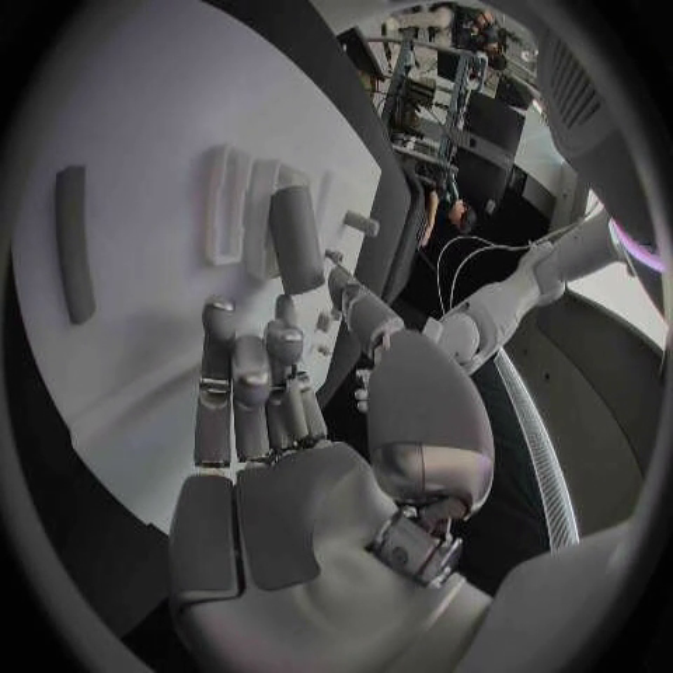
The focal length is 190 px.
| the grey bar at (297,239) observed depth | 11.2 cm |
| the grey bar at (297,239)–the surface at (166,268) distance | 8.0 cm |
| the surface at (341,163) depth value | 16.9 cm |
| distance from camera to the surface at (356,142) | 17.5 cm |
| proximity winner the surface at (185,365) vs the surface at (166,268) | the surface at (166,268) |
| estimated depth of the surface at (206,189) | 7.9 cm |
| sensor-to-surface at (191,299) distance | 9.8 cm |
